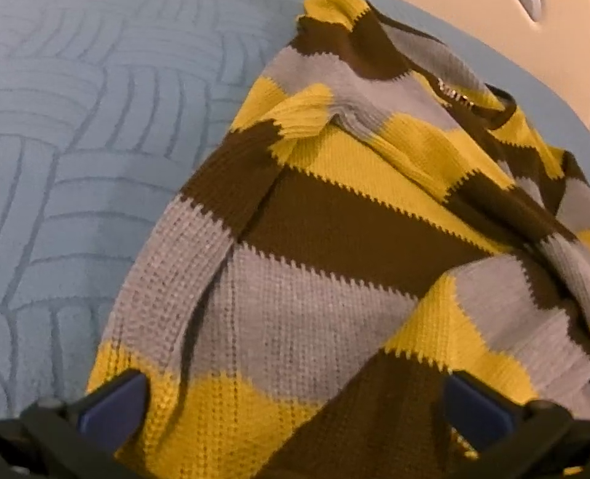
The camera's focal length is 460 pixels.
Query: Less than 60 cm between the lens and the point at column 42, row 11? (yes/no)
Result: Yes
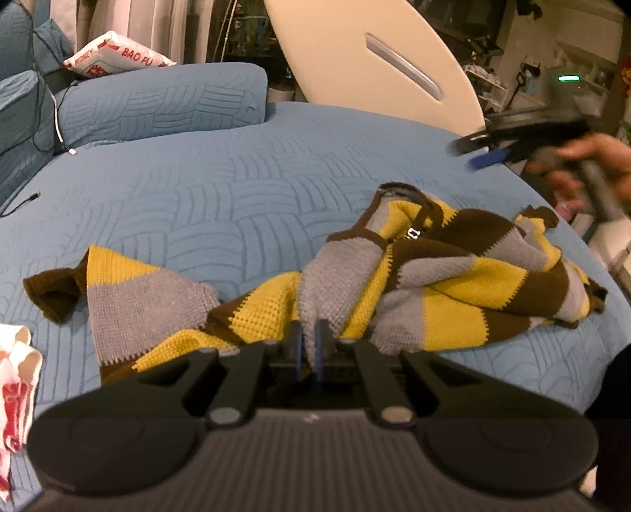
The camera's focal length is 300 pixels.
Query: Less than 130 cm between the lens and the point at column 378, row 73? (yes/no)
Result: Yes
